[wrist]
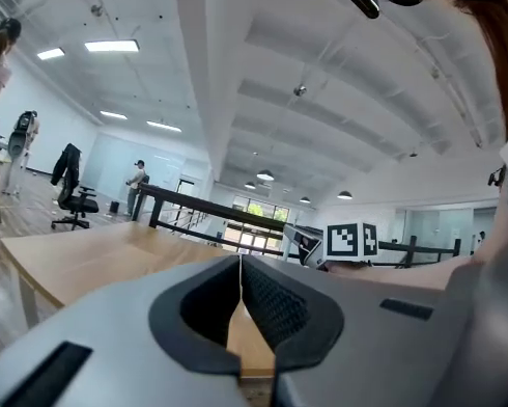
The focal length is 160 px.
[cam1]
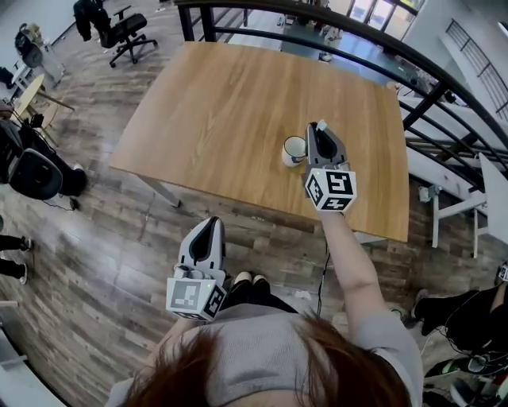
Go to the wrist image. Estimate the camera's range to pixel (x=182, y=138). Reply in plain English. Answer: About 5.88m.
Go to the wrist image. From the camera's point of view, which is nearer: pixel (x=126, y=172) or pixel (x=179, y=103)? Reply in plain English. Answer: Pixel (x=179, y=103) is closer.
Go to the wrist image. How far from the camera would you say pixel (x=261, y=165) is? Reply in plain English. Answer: I'd say 7.03m.
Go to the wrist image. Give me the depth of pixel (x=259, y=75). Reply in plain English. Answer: Estimated at 2.79m.
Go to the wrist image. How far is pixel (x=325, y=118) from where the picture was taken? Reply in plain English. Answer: Around 3.71m.
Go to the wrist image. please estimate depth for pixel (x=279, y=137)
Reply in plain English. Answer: 5.05m.
